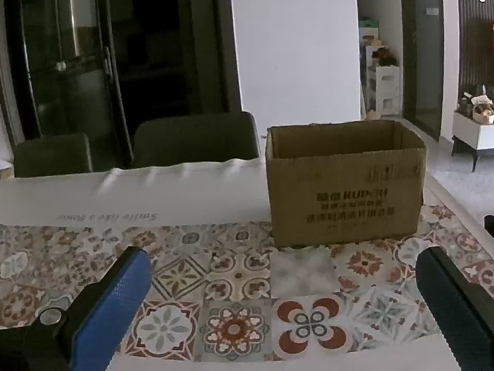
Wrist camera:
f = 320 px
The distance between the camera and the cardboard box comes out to 44.8 centimetres.
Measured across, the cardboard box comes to 22.9 centimetres.
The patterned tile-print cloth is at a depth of 40.2 centimetres.
